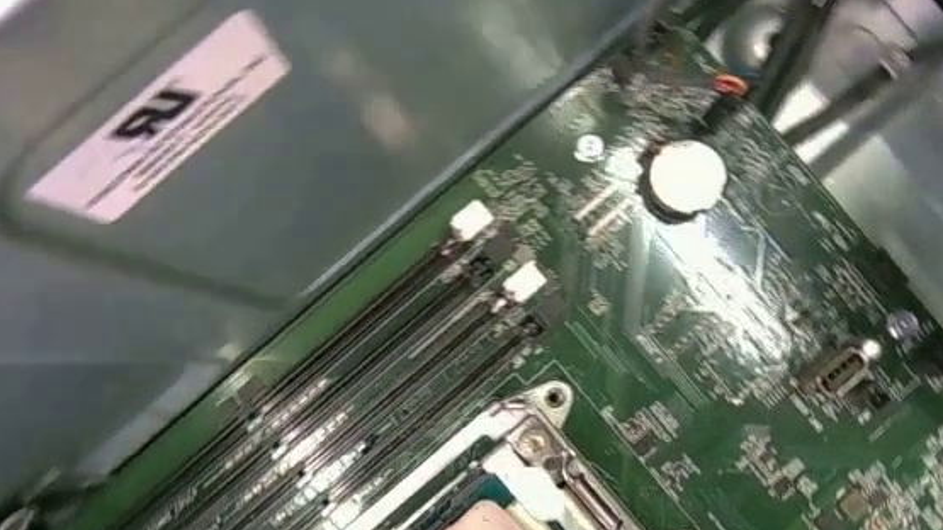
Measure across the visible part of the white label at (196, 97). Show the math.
True span ~ 3.1 cm
Endpoints: (65, 210), (269, 35)
Apparent span = sqrt((269 - 65)**2 + (210 - 35)**2) = 269 px
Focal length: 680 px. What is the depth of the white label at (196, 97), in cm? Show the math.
Depth = focal length * true span / apparent span = 680 * 3.1 / 269 = 7.8 cm
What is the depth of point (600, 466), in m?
0.191
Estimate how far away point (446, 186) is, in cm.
18.8
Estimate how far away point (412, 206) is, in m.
0.183
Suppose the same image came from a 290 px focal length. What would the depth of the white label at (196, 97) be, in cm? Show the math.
Depth = focal length * true span / apparent span = 290 * 3.1 / 269 = 3.3 cm
